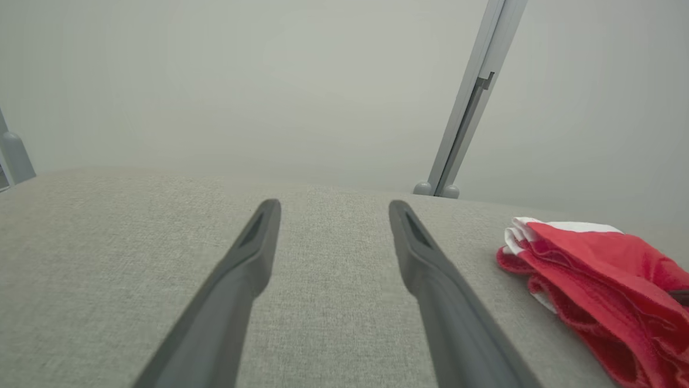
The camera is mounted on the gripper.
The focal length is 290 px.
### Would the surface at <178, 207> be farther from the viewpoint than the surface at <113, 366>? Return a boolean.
true

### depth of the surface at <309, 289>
221mm

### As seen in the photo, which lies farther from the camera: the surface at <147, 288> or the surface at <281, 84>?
the surface at <281, 84>

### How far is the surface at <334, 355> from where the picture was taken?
179mm

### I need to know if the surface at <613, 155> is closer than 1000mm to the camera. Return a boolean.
true

